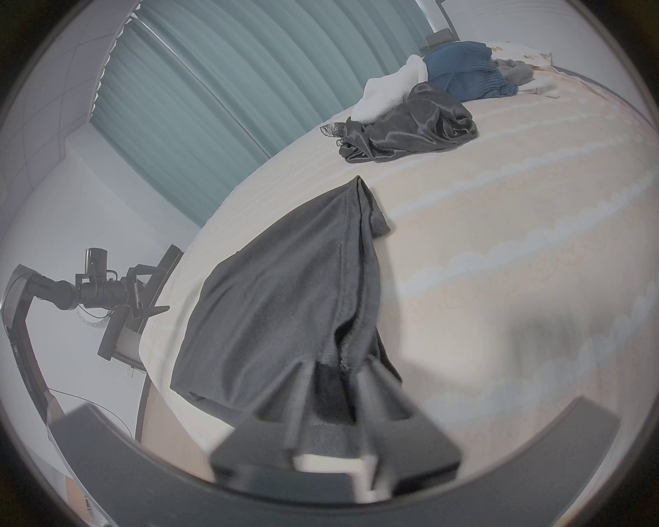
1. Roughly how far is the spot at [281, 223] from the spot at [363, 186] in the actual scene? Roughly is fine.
about 12 centimetres
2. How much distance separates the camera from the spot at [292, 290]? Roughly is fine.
about 16 centimetres
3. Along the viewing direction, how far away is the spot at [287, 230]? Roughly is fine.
about 22 centimetres
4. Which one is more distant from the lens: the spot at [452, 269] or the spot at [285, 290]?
the spot at [285, 290]
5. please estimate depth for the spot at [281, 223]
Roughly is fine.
about 23 centimetres
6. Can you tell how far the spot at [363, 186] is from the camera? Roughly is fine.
about 20 centimetres
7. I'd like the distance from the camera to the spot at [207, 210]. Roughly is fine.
about 201 centimetres
